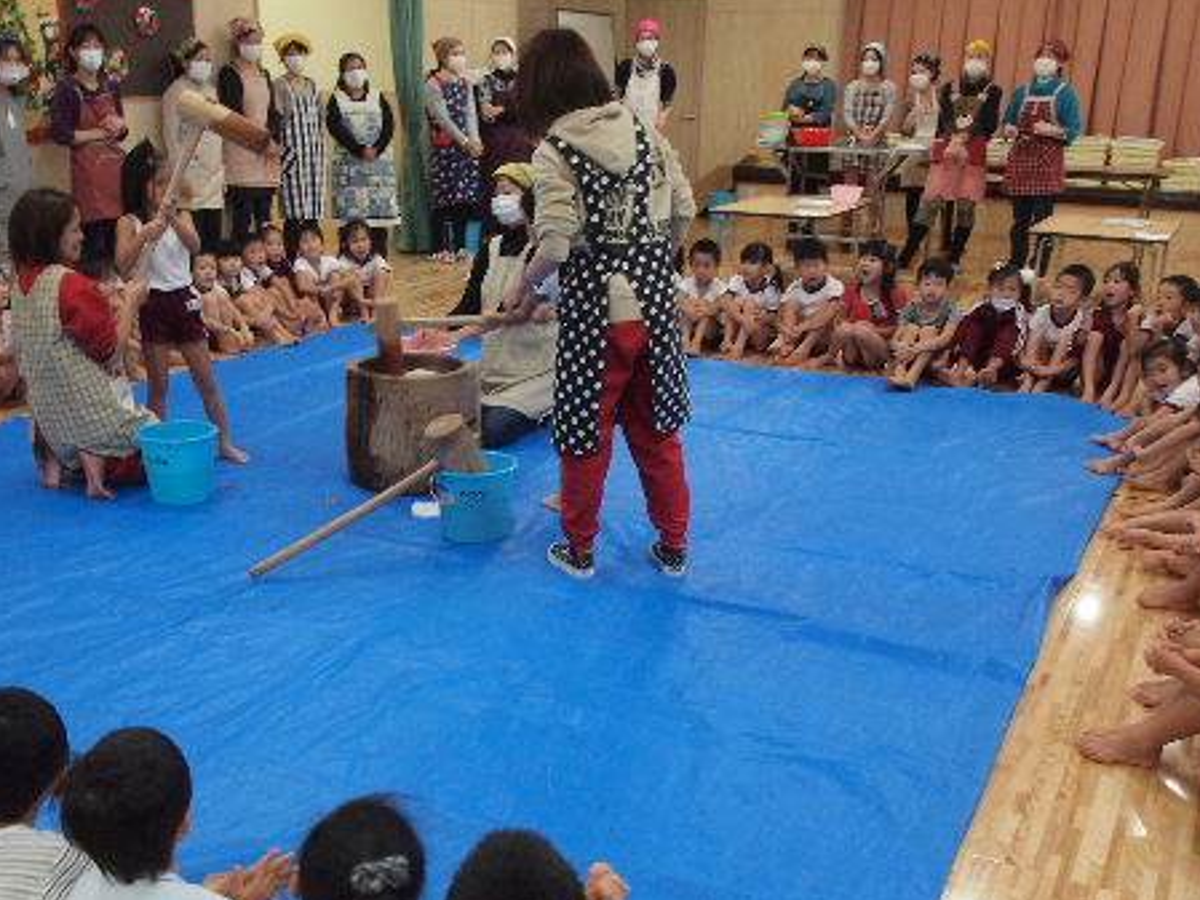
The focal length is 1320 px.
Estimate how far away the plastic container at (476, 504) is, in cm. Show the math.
Edge pixels: (483, 451), (483, 544)
Real span ≈ 27.8 cm
Span in pixels = 544 - 451 = 93 px
Depth = focal length × real span / span in pixels = 1320 × 27.8 / 93 = 394.6 cm
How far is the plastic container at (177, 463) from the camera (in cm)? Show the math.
Edge pixels: (177, 419), (177, 507)
Real span ≈ 28.8 cm
Span in pixels = 507 - 419 = 88 px
Depth = focal length × real span / span in pixels = 1320 × 28.8 / 88 = 432.0 cm
